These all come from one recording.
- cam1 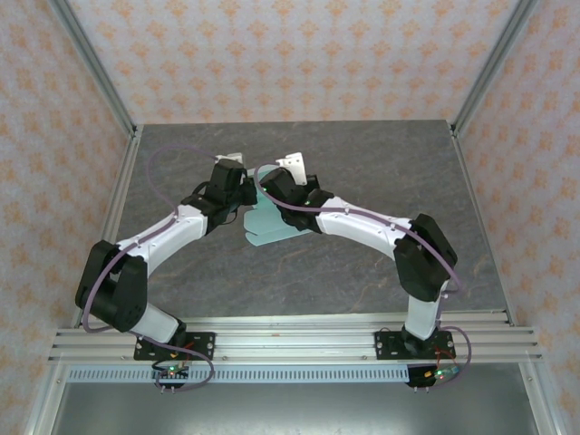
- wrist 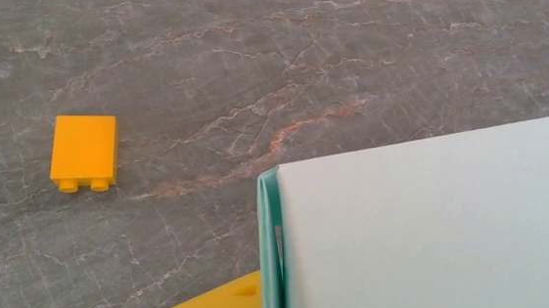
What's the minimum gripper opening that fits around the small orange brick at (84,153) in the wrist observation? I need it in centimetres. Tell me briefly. Looks like 3.4 cm.
